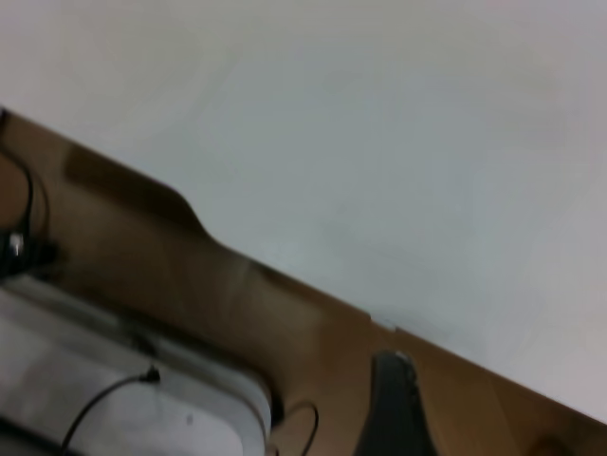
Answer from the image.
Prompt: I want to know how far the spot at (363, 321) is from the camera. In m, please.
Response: About 0.482 metres

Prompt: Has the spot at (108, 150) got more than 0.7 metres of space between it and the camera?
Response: No

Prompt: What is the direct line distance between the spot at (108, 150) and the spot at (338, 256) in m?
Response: About 0.210 metres

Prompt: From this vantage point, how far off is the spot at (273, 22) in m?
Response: About 0.487 metres

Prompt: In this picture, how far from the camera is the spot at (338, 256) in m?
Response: About 0.475 metres

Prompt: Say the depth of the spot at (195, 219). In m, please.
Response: About 0.485 metres

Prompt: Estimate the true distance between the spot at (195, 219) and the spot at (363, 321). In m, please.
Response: About 0.164 metres

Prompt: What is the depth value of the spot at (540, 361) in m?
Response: About 0.467 metres

